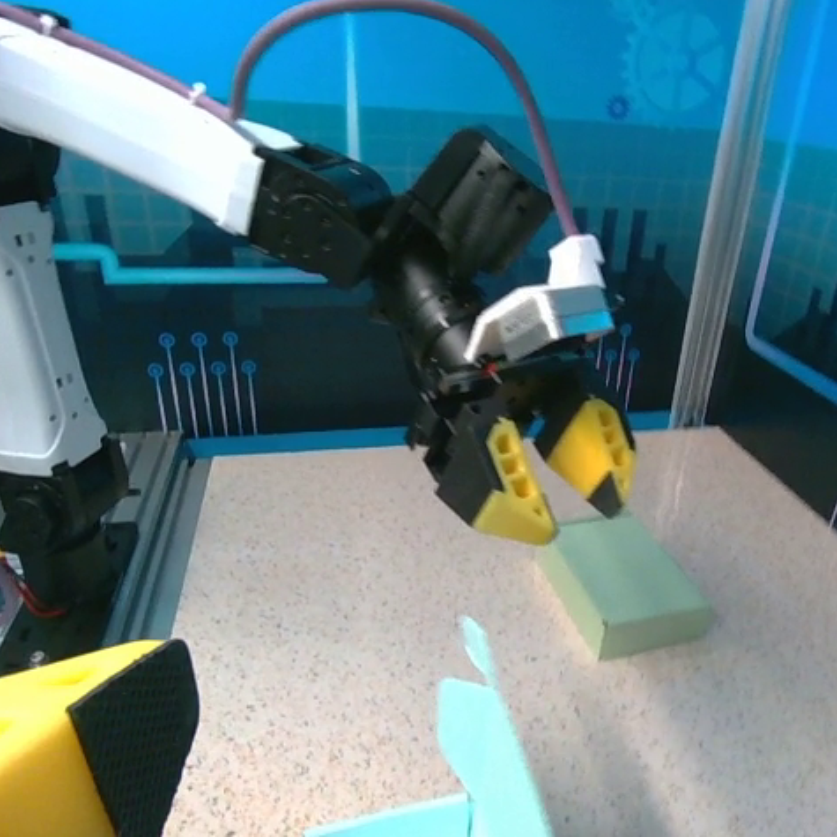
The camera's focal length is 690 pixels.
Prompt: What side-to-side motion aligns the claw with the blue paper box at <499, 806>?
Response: Left: 0.013 meters.

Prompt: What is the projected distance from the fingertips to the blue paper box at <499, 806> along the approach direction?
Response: About 0.168 meters.

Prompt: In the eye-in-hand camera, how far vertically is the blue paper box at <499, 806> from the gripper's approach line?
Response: Down: 0.272 meters.

